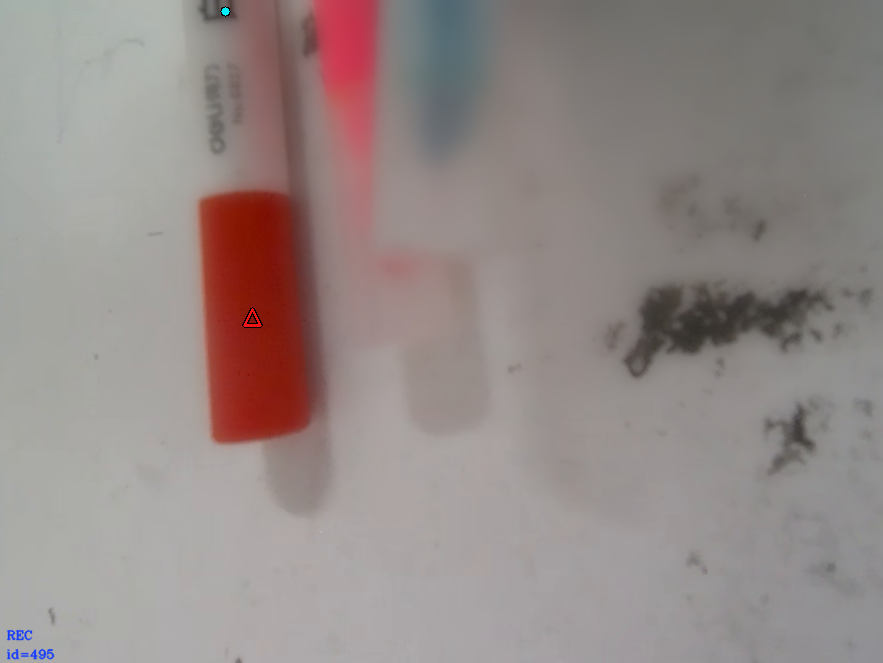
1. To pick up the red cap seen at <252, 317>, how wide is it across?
Around 0.6 inches across.
